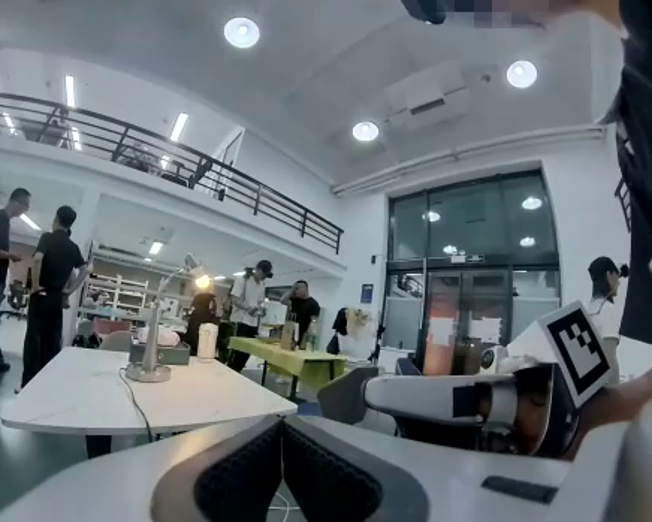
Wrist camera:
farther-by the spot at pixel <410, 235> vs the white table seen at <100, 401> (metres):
4.93
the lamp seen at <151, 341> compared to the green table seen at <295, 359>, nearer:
lamp
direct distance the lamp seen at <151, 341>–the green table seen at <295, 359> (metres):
1.24
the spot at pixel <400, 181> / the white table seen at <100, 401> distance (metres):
5.90
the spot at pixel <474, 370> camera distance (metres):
3.49
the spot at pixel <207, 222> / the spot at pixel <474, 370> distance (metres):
5.16
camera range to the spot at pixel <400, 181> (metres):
5.31
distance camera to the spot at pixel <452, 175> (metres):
4.60
